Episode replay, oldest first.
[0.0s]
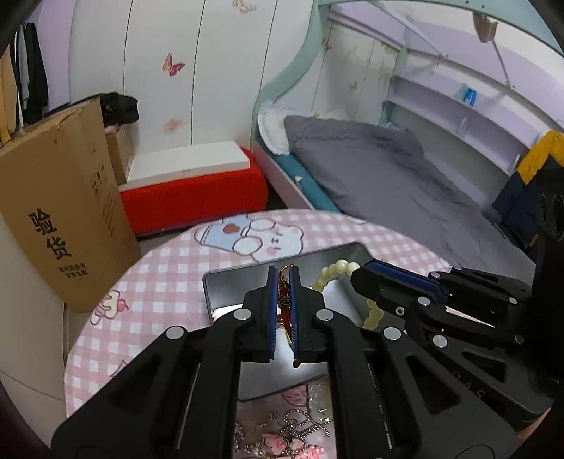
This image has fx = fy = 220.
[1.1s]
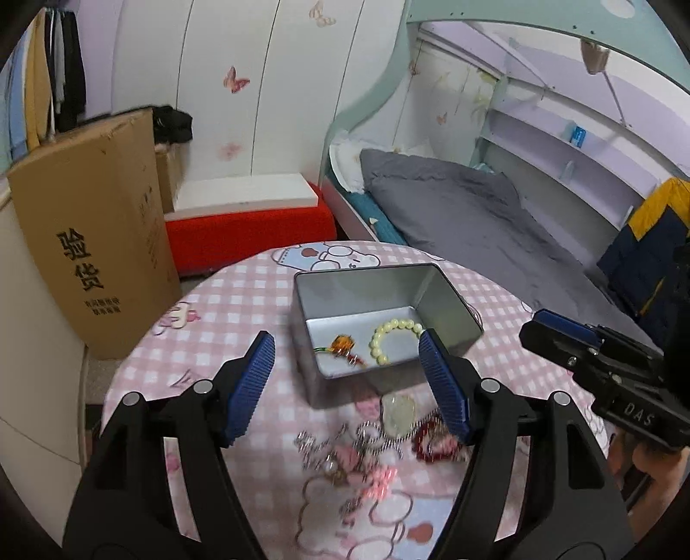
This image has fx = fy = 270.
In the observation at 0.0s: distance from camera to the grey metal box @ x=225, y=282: 16.1 cm
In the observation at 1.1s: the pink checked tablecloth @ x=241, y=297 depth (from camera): 26.3 cm
